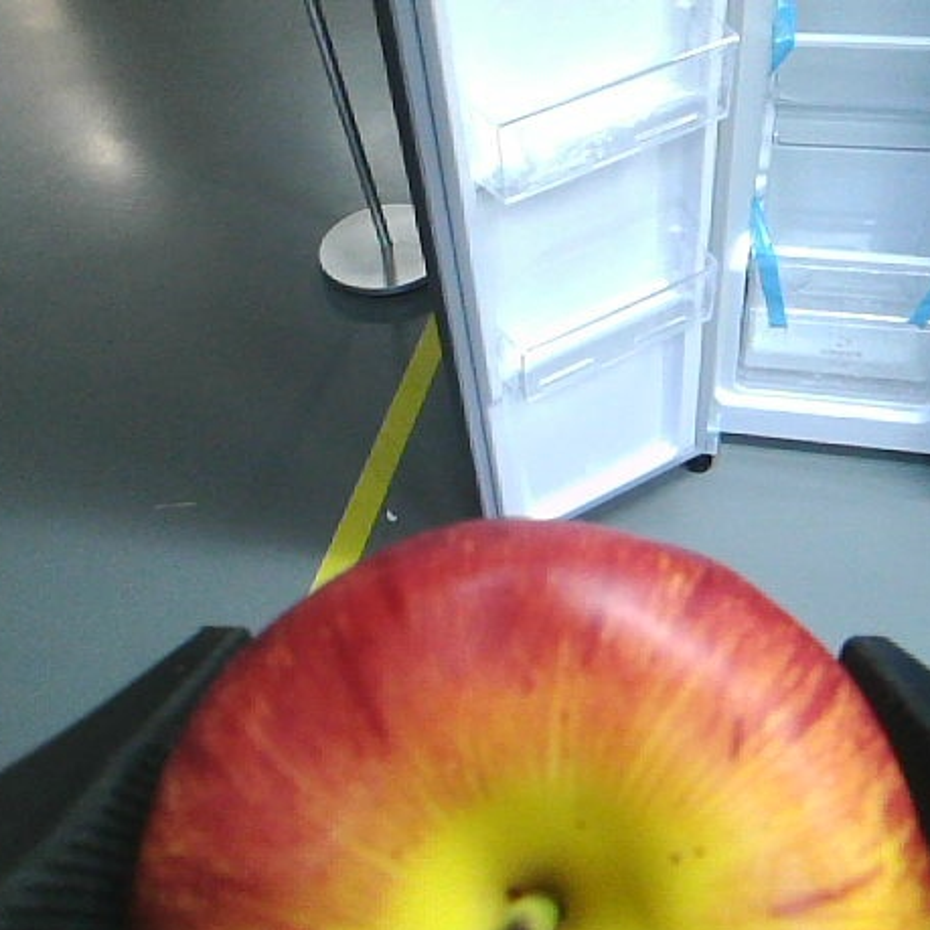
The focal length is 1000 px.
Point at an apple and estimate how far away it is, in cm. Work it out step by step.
Position in the image: (541, 772)
Endpoints: (177, 746), (888, 746)
Apparent size = 888 - 177 = 711 px
Actual size ≈ 6.3 cm
Distance = focal length × actual size / apparent size = 1000 × 6.3 / 711 = 8.9 cm
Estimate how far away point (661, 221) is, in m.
1.165
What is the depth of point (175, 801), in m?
0.085
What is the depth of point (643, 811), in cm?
8.3
